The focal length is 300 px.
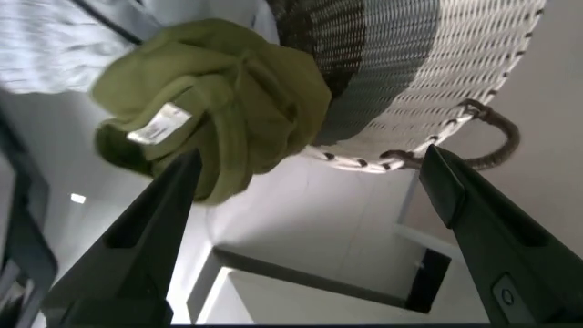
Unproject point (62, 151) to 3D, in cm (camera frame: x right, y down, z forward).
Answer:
(-41.8, -2.5, 53.5)

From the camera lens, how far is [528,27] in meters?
0.377

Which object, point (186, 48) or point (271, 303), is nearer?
point (186, 48)

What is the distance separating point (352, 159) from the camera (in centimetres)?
26.9

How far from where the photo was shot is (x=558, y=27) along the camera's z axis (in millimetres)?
786

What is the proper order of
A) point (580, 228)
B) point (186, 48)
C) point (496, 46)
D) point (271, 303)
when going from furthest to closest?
point (580, 228)
point (271, 303)
point (496, 46)
point (186, 48)

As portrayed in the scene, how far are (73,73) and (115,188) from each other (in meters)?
0.472

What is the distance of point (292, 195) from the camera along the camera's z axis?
77.6 cm

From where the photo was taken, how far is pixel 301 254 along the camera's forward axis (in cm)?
82.0

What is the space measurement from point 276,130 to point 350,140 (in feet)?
0.834

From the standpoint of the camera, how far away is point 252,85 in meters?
0.174

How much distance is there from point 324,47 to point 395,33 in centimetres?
16.2

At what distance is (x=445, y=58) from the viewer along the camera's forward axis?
1.486ft

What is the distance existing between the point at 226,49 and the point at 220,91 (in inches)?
1.30

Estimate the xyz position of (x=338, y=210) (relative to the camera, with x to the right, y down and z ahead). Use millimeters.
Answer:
(141, 129, 852)

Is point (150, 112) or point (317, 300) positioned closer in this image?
point (150, 112)

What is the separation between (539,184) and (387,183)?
1.219ft

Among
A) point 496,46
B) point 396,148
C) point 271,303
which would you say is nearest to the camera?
point 396,148

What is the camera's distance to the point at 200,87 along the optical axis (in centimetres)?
16.1

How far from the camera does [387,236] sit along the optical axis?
0.964 metres

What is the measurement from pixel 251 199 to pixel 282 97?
1.843 ft

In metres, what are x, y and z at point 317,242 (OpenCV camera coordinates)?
(0.079, 0.221, 0.840)

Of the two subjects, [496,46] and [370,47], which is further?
[370,47]
